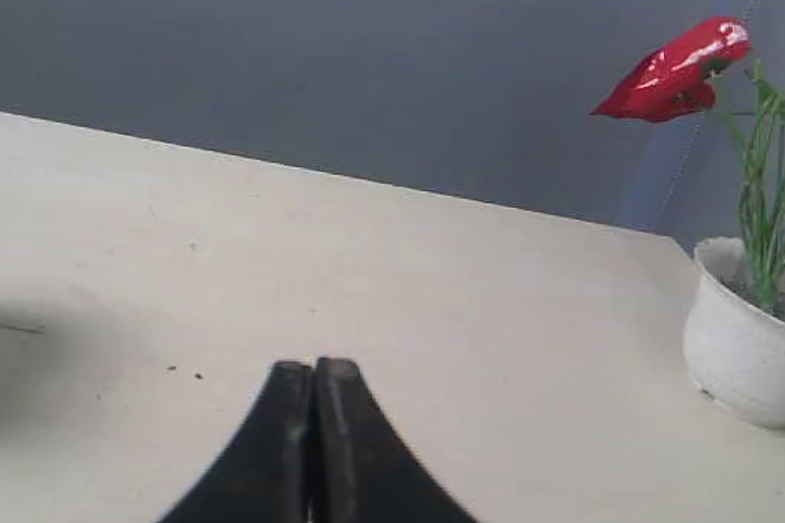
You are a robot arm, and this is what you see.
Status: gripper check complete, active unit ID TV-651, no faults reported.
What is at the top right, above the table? It is a shiny red flower or flower-like decoration.
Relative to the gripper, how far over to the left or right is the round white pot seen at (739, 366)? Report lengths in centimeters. Right 26.7 cm
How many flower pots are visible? Just one pot
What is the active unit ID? The active unit ID is TV-651.
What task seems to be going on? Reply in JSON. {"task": "unclear; the gripper is over a mostly empty table with a potted plant at the side"}
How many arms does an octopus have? An octopus has eight arms.
